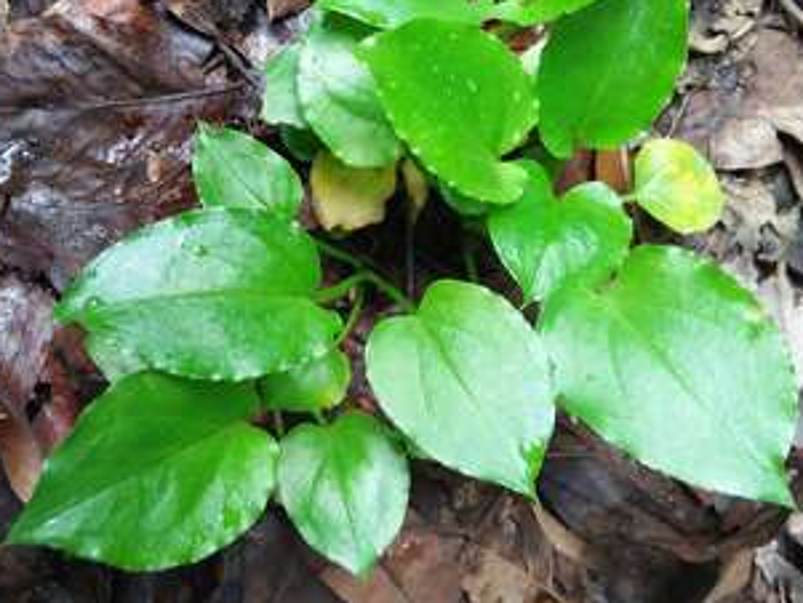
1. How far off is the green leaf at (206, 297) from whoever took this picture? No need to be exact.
about 34 cm
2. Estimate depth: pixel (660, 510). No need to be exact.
about 40 cm
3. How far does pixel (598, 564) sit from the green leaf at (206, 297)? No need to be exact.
about 15 cm
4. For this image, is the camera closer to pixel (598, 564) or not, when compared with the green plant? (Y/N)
N
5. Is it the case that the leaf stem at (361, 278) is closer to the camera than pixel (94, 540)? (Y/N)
N
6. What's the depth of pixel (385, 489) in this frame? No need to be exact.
about 34 cm
